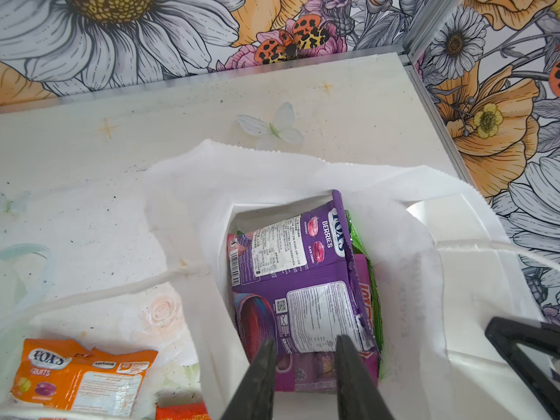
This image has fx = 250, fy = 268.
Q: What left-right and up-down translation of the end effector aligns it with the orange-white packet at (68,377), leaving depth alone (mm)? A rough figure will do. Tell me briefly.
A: Approximately 254 millimetres to the left and 180 millimetres down.
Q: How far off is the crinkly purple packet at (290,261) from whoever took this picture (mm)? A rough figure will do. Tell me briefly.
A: Approximately 240 millimetres.
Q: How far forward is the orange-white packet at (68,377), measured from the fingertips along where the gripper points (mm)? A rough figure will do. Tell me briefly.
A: 103 millimetres from the fingertips.
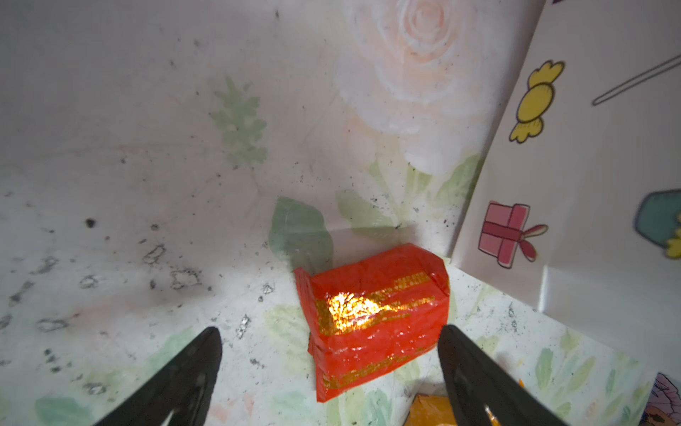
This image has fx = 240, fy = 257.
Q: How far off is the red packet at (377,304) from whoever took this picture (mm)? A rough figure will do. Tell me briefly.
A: Approximately 116 millimetres.
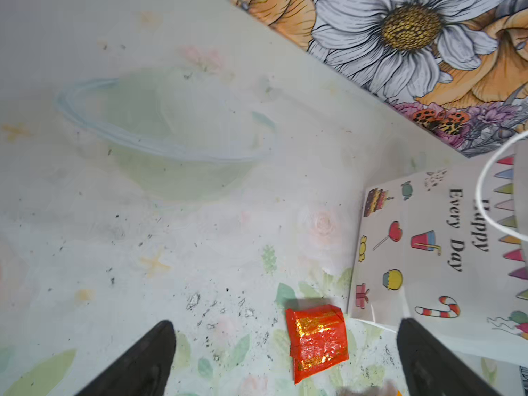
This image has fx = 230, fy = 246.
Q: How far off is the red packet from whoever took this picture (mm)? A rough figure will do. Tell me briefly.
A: Approximately 307 millimetres.
